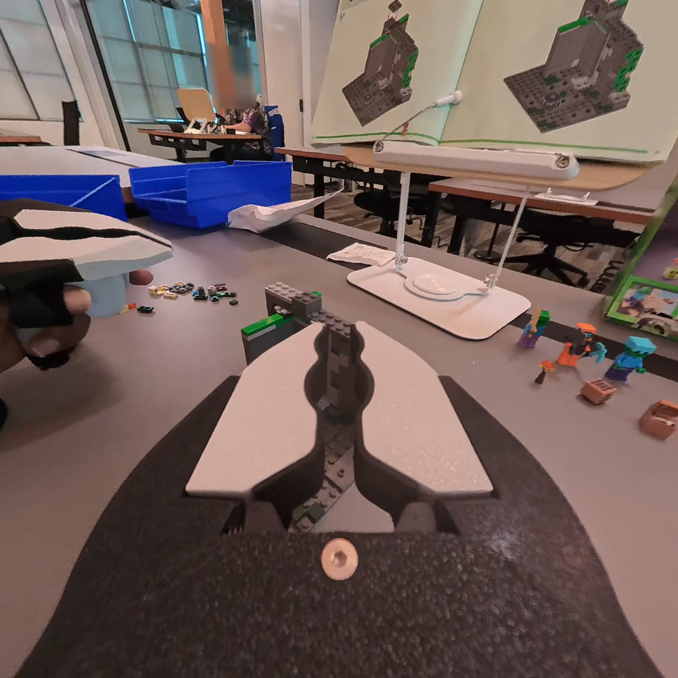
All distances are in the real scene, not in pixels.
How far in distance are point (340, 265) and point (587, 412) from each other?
379 mm

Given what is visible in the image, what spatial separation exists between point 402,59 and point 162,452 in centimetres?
44.8

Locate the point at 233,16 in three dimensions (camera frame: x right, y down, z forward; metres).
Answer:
(-1.711, -5.217, 5.053)

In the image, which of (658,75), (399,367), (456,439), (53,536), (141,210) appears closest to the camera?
(456,439)

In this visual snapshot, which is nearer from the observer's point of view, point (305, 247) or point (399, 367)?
point (399, 367)

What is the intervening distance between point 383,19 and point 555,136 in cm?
24.4

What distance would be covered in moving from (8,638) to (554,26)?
565 mm

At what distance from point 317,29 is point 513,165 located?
5.716 metres

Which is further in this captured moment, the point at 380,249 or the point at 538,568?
the point at 380,249

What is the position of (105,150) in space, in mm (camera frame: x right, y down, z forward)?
(-1008, -809, 1330)

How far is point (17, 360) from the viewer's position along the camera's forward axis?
22.5cm

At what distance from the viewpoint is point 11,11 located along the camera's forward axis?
16.041 ft

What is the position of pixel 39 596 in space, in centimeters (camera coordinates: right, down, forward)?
(-14.5, 12.5, 14.4)

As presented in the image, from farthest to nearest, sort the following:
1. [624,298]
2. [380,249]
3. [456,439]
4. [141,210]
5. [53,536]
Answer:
[141,210], [380,249], [624,298], [53,536], [456,439]

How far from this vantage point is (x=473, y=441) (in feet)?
0.241

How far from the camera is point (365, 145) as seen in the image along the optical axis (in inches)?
15.43

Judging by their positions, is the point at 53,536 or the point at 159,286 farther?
the point at 159,286

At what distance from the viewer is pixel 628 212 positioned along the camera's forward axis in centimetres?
117.3

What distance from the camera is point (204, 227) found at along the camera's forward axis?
61.5 centimetres

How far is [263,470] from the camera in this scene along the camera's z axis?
0.219ft

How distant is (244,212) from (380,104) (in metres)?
0.330

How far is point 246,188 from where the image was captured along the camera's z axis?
2.165 ft

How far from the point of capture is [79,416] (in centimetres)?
23.5
